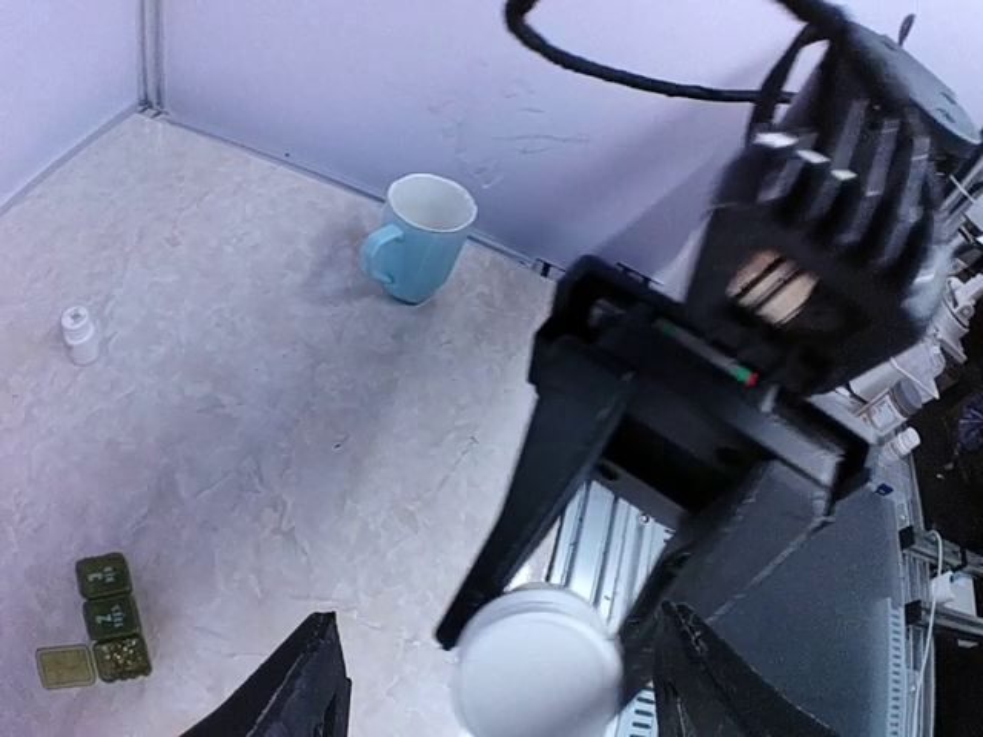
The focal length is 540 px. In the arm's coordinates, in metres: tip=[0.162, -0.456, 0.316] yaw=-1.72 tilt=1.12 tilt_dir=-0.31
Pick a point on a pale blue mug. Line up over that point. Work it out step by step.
Pale blue mug: at (418, 234)
Where the gripper would land: (499, 638)
Error right in the image ≈ -0.001 m
Error up in the image ≈ 0.348 m
Image right, in the arm's axes = (cos(yaw), sin(yaw)) = (cos(-1.72), sin(-1.72)) = (-0.149, -0.989)
Image up, in the arm's axes = (-sin(yaw), cos(yaw)) = (0.989, -0.149)
Move = error right * image right + error up * image up = -0.001 * (-0.149, -0.989) + 0.348 * (0.989, -0.149) = (0.344, -0.051) m
New position = tip + move = (0.162, -0.456) + (0.344, -0.051) = (0.506, -0.507) m
Distance to move = sqrt(0.344^2 + (-0.051)^2) = 0.348 m
Lined up before the move (within 0.02 m)? 0.348 >= 0.02, so no
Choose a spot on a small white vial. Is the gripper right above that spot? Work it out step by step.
Small white vial: at (79, 332)
Where the gripper would land: (499, 638)
Error right in the image ≈ -0.277 m
Error up in the image ≈ 0.230 m
Image right, in the arm's axes = (cos(yaw), sin(yaw)) = (cos(-1.72), sin(-1.72)) = (-0.149, -0.989)
Image up, in the arm's axes = (-sin(yaw), cos(yaw)) = (0.989, -0.149)
Move = error right * image right + error up * image up = -0.277 * (-0.149, -0.989) + 0.230 * (0.989, -0.149) = (0.269, 0.240) m
New position = tip + move = (0.162, -0.456) + (0.269, 0.240) = (0.431, -0.216) m
Distance to move = sqrt(0.269^2 + 0.240^2) = 0.361 m
Lined up (within 0.02 m)? 0.361 >= 0.02, so no
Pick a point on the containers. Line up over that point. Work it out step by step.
Containers: at (102, 618)
Where the gripper would land: (499, 638)
Error right in the image ≈ -0.188 m
Error up in the image ≈ 0.017 m
Image right, in the arm's axes = (cos(yaw), sin(yaw)) = (cos(-1.72), sin(-1.72)) = (-0.149, -0.989)
Image up, in the arm's axes = (-sin(yaw), cos(yaw)) = (0.989, -0.149)
Move = error right * image right + error up * image up = -0.188 * (-0.149, -0.989) + 0.017 * (0.989, -0.149) = (0.045, 0.183) m
New position = tip + move = (0.162, -0.456) + (0.045, 0.183) = (0.207, -0.273) m
Distance to move = sqrt(0.045^2 + 0.183^2) = 0.188 m
Lined up before the move (within 0.02 m)? 0.188 >= 0.02, so no
